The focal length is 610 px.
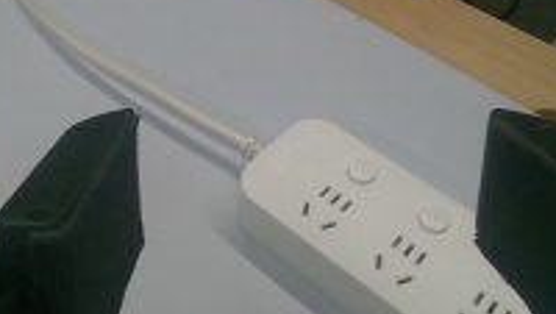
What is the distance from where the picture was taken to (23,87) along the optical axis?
14.61 inches

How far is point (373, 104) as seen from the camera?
38.3 centimetres

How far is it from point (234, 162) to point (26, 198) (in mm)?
273

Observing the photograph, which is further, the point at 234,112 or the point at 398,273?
the point at 234,112

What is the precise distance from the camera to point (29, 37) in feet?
1.313

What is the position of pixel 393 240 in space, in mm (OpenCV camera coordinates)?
(52, 38, 284)

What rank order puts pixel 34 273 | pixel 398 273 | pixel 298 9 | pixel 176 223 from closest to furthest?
1. pixel 34 273
2. pixel 398 273
3. pixel 176 223
4. pixel 298 9

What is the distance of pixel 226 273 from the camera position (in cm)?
30.2

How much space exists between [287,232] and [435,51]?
0.225 meters

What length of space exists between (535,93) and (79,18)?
0.324m

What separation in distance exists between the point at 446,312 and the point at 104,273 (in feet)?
0.700

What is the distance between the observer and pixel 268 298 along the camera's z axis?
0.295m

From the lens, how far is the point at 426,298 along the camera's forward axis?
268mm

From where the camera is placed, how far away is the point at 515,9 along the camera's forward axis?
5.149ft

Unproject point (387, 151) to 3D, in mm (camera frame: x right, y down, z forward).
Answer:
(64, -4, 360)

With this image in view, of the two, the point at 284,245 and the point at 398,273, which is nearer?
the point at 398,273

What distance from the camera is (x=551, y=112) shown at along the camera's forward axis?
0.417m

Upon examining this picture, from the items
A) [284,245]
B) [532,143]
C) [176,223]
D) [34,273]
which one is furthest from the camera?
[176,223]

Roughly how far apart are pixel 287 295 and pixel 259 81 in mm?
147

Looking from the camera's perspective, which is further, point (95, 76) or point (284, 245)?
point (95, 76)

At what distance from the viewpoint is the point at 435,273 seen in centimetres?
27.5

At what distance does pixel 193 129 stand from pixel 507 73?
23.2 centimetres

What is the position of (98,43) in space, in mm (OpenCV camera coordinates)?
(-122, -78, 401)
